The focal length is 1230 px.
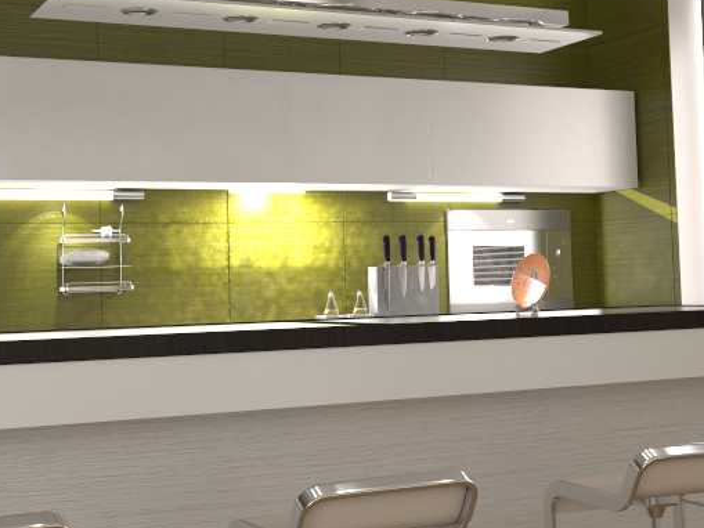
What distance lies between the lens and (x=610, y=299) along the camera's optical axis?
5.67 metres

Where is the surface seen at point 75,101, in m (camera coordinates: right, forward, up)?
(-0.98, 4.33, 0.58)

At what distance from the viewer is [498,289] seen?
18.0 feet

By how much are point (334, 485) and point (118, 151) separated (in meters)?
2.30

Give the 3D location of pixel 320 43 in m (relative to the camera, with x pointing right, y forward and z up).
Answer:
(-0.13, 5.14, 0.93)

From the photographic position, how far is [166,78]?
176 inches

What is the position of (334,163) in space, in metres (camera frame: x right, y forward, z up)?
(-0.07, 4.78, 0.39)

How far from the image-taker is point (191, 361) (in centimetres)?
295

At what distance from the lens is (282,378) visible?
3050 millimetres

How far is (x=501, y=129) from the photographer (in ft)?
16.8

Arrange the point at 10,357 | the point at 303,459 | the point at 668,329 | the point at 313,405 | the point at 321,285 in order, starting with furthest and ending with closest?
the point at 321,285 > the point at 668,329 > the point at 303,459 > the point at 313,405 > the point at 10,357

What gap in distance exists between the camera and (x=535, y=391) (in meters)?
3.63

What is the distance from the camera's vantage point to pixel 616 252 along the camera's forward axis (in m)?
5.63

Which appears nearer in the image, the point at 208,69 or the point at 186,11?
the point at 186,11

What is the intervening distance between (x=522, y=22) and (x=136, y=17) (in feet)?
3.96

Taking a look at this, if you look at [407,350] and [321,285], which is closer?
[407,350]

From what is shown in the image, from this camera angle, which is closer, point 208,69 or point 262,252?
point 208,69

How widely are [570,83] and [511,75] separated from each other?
1.09ft

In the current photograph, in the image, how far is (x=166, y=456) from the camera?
3125mm

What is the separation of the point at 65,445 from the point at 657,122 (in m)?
3.27

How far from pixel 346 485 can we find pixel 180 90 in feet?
7.98

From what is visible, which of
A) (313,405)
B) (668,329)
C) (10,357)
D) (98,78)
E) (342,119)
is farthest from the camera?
(342,119)

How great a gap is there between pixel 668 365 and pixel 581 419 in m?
0.31
